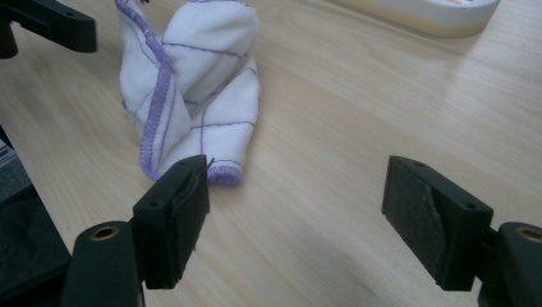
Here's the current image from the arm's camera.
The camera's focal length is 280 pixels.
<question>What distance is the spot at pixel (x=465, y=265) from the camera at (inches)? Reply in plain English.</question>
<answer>In camera coordinates, the spot at pixel (x=465, y=265) has a depth of 2.7 inches.</answer>
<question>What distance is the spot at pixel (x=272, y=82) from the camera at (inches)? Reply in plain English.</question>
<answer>In camera coordinates, the spot at pixel (x=272, y=82) has a depth of 8.6 inches.</answer>
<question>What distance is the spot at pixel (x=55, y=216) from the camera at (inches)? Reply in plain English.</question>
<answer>In camera coordinates, the spot at pixel (x=55, y=216) has a depth of 6.7 inches.</answer>
